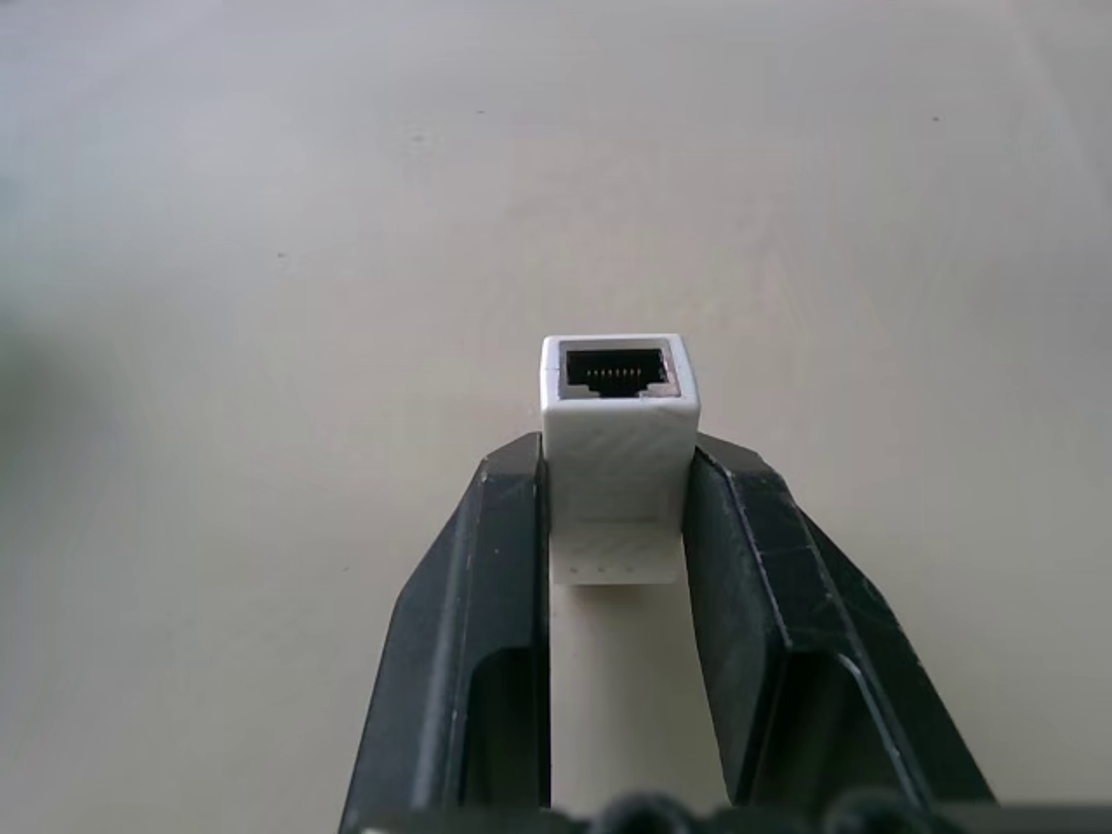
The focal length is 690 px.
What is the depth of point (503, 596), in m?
0.06
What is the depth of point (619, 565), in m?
0.10
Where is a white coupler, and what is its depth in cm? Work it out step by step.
Location: (614, 409)
Opposite edges: (545, 461), (691, 458)
Apparent size = √((691 − 545)² + (461 − 458)²) = 146 px
True size ≈ 1.9 cm
Distance = focal length × true size ÷ apparent size = 690 × 1.9 ÷ 146 = 9.0 cm
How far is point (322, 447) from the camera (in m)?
0.12
